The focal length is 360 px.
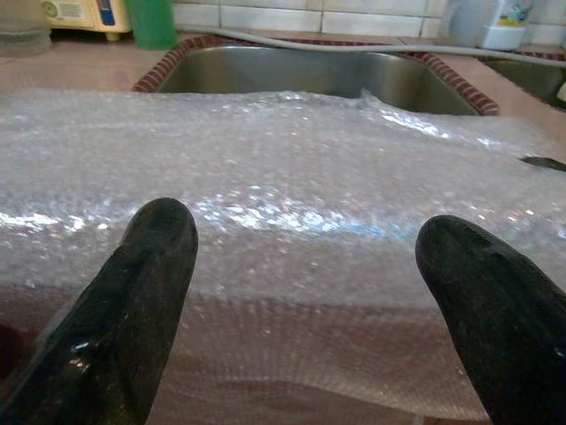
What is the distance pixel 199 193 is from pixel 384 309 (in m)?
0.143

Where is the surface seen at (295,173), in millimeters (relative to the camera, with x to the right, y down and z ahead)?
(7, -25, 235)

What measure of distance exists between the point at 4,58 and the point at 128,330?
0.578m

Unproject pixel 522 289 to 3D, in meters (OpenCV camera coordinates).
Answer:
(0.045, 0.015, 0.067)

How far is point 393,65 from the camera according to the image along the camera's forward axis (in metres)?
0.617

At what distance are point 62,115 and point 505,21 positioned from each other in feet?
2.238

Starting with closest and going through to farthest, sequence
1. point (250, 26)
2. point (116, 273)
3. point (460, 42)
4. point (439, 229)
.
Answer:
point (116, 273)
point (439, 229)
point (460, 42)
point (250, 26)

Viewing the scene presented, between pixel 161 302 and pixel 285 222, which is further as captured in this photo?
pixel 285 222

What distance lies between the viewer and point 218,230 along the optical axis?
0.695 feet

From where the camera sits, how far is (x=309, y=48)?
0.615m

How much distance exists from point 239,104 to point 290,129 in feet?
0.222

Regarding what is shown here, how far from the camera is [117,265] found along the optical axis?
0.227 ft

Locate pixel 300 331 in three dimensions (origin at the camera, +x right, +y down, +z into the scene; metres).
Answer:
(0.012, 0.093, 0.276)

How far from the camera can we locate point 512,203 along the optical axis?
9.02 inches

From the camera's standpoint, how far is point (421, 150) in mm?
267

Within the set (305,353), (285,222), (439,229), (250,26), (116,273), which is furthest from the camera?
(250,26)

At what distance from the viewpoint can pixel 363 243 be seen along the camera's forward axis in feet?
0.713

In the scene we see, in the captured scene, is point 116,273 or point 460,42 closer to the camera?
point 116,273

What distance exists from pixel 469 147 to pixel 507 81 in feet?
0.992

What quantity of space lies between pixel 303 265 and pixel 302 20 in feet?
1.971

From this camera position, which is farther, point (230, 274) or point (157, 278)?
point (230, 274)

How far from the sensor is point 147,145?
261mm

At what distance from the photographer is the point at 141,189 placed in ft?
0.731
